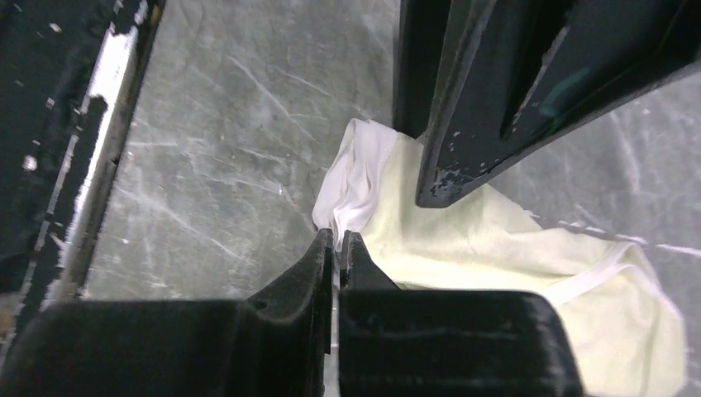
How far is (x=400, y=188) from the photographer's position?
0.555 ft

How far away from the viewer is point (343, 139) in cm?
17.6

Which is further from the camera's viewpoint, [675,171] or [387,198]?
[675,171]

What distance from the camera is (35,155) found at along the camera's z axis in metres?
0.13

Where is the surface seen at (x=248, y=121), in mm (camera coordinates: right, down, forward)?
(-49, -34, 161)

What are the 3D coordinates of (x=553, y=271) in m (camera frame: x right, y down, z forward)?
(0.106, 0.040, 0.192)

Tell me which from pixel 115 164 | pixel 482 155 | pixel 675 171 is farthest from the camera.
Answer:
pixel 675 171

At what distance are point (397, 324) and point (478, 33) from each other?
7.8 centimetres

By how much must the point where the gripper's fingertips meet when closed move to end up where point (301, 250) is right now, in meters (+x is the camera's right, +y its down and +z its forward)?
(-0.019, 0.005, 0.012)

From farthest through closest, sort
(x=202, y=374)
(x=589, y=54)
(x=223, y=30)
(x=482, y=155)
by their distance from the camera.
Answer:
(x=223, y=30) > (x=482, y=155) > (x=589, y=54) > (x=202, y=374)

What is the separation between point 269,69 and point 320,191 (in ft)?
0.20

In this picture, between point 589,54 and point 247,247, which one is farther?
point 247,247

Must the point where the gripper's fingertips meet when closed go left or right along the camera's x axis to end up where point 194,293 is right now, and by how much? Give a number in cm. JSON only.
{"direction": "left", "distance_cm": 5.9}

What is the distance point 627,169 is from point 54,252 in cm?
33.0

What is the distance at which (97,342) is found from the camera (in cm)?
3.2

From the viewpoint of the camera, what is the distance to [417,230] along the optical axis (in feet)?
0.55

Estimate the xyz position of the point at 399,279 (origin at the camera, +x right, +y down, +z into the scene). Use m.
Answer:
(0.019, 0.038, 0.164)

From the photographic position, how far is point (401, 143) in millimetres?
175

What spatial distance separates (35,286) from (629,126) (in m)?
0.35

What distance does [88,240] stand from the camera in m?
0.13

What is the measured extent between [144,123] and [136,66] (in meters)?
0.03

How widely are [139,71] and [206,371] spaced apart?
0.16 m

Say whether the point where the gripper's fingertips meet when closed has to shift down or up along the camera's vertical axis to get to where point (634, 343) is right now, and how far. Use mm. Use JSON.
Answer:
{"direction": "down", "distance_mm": 67}

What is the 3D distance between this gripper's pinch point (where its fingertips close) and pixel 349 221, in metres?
0.01

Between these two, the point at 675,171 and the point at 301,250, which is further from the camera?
the point at 675,171

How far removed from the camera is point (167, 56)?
15.3 cm

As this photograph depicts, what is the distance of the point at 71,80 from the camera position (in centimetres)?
13.8
